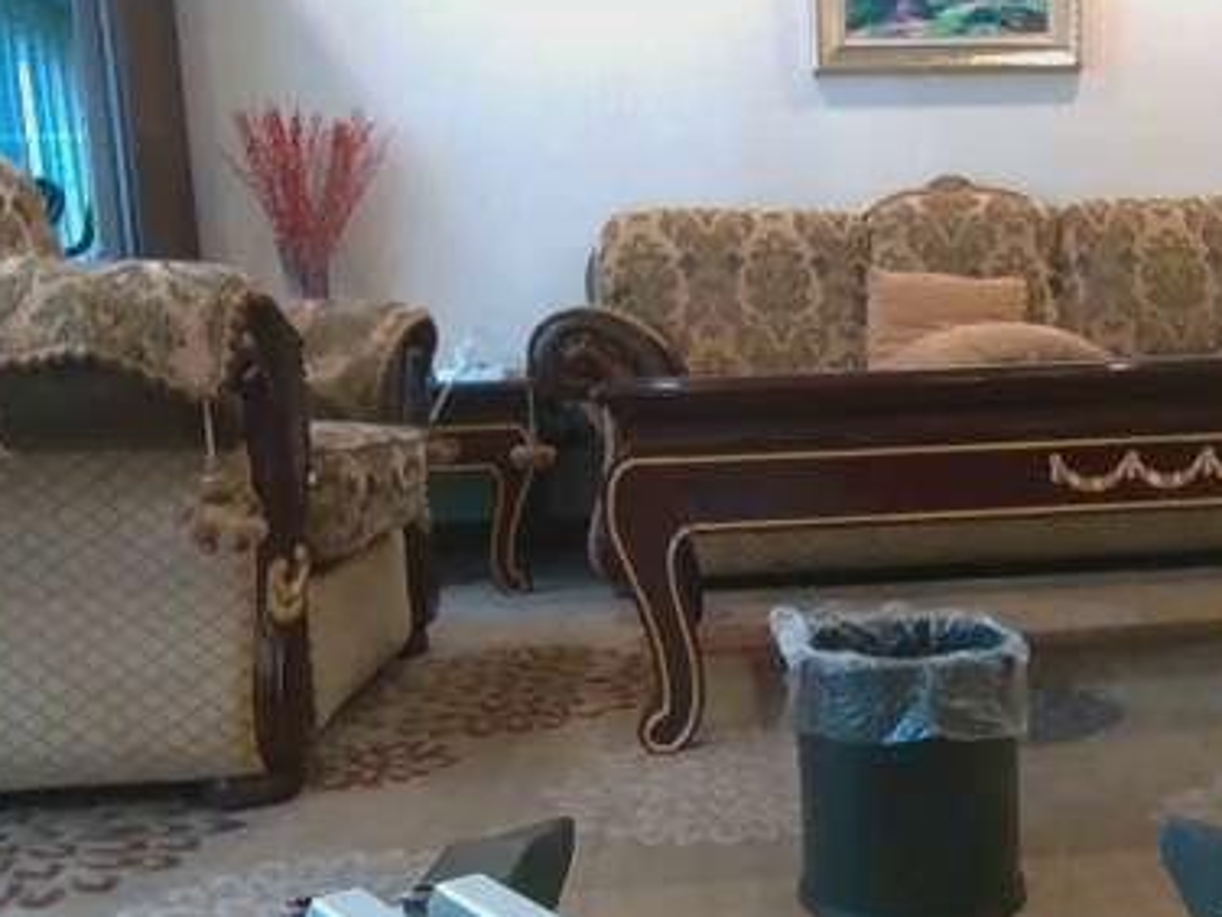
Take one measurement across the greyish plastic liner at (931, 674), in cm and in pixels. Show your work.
Actual size ≈ 21.9 cm
Endpoints: (791, 674), (1025, 674)
Size in the image = 1025 - 791 = 234 px
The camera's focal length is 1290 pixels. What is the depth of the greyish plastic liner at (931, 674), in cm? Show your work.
Depth = focal length * actual size / size in the image = 1290 * 21.9 / 234 = 120.7 cm
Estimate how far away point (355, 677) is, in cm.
200.6
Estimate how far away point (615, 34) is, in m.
3.72
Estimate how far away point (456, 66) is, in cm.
369.1
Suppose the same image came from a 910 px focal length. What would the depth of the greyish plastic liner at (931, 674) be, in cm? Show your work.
Depth = focal length * actual size / size in the image = 910 * 21.9 / 234 = 85.2 cm
